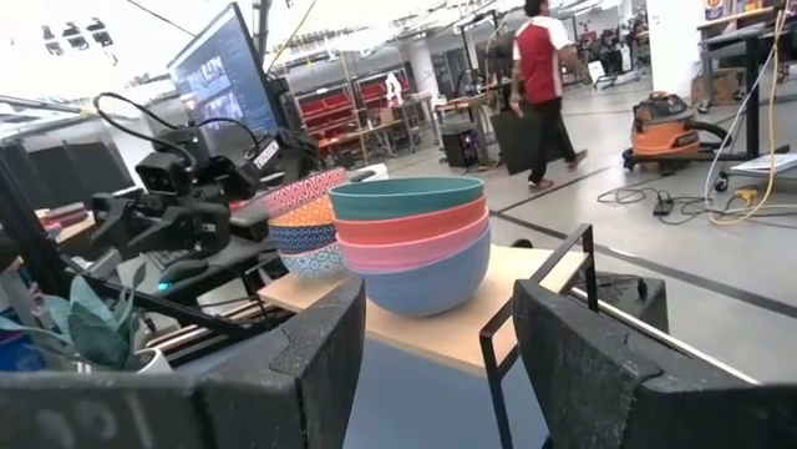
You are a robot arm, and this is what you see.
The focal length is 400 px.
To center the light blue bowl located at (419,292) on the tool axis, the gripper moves 0.3 cm right and 12.7 cm down.
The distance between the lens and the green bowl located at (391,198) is 33.6 cm.
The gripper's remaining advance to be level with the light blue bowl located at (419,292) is 22.7 cm.
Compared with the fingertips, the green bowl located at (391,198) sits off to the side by 2.1 cm left.
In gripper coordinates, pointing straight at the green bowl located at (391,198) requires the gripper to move down.
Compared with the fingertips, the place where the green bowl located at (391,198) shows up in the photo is higher.
